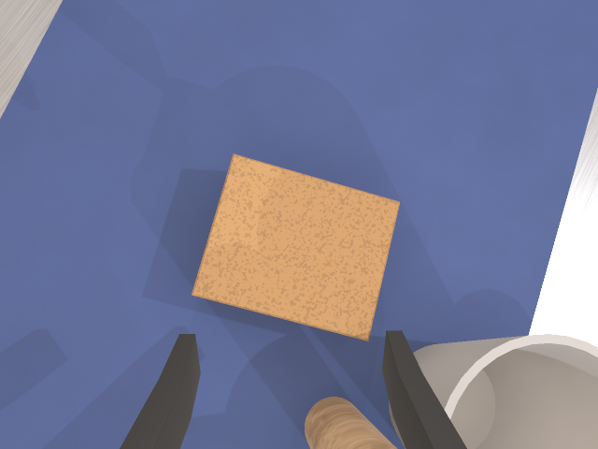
1. Give the depth of point 583,4 relative to the camera. Round it.
Approximately 28cm.
2. For the log: distance between the cup at pixel 517,391 and the box at pixel 297,248? Round it.
Approximately 12cm.
3. Point 371,87 is further than the box at pixel 297,248 by how much? Round it.
Approximately 5cm.
